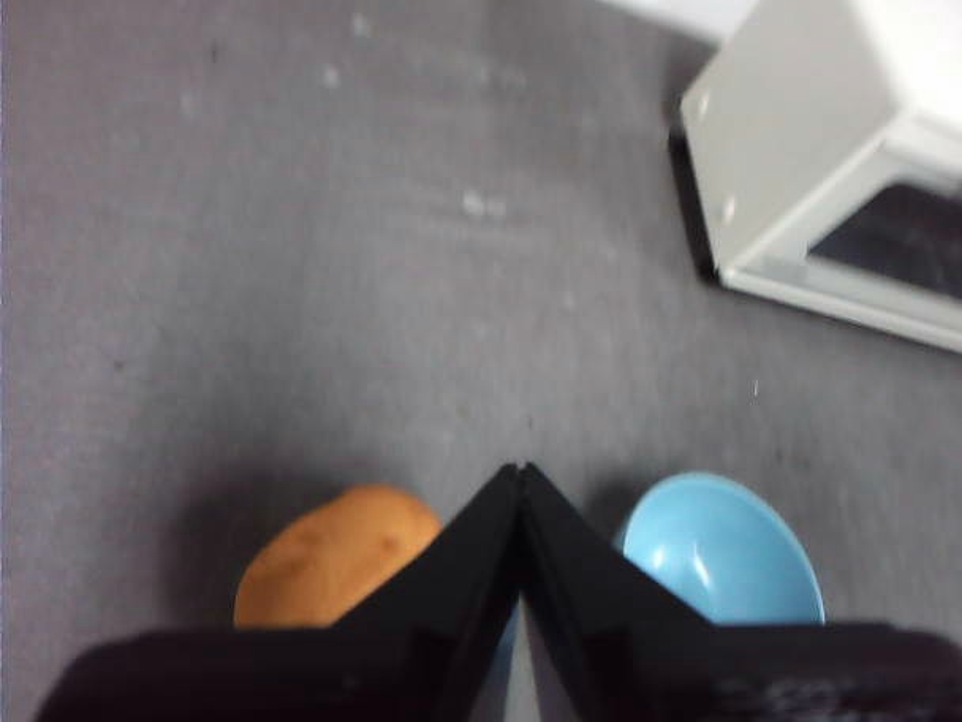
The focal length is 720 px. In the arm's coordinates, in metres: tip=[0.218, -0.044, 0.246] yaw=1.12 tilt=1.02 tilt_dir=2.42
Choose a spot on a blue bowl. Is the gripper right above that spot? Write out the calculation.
Blue bowl: at (704, 535)
Going straight down, the gripper lands at: (291, 714)
Offset right in the image ≈ 0.213 m
Offset up in the image ≈ 0.101 m
Image right, in the arm's axes = (cos(yaw), sin(yaw)) = (cos(1.12), sin(1.12)) = (0.436, 0.900)
Image up, in the arm's axes = (-sin(yaw), cos(yaw)) = (-0.900, 0.436)
Move = offset right · image right + offset up · image up = 0.213 · (0.436, 0.900) + 0.101 · (-0.900, 0.436) = (0.002, 0.236) m
New position = tip + move = (0.218, -0.044) + (0.002, 0.236) = (0.220, 0.192) m
Distance to move = √(0.002² + 0.236²) = 0.236 m
Lined up (within 0.02 m)? 0.236 ≥ 0.02, so no
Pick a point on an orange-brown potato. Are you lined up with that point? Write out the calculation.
Orange-brown potato: at (339, 551)
Going straight down, the gripper lands at: (291, 714)
Offset right in the image ≈ 0.000 m
Offset up in the image ≈ 0.050 m
Image right, in the arm's axes = (cos(yaw), sin(yaw)) = (cos(1.12), sin(1.12)) = (0.436, 0.900)
Image up, in the arm's axes = (-sin(yaw), cos(yaw)) = (-0.900, 0.436)
Move = offset right · image right + offset up · image up = 0.000 · (0.436, 0.900) + 0.050 · (-0.900, 0.436) = (-0.045, 0.022) m
New position = tip + move = (0.218, -0.044) + (-0.045, 0.022) = (0.173, -0.022) m
Distance to move = √((-0.045)² + 0.022²) = 0.050 m
Lined up (within 0.02 m)? 0.050 ≥ 0.02, so no
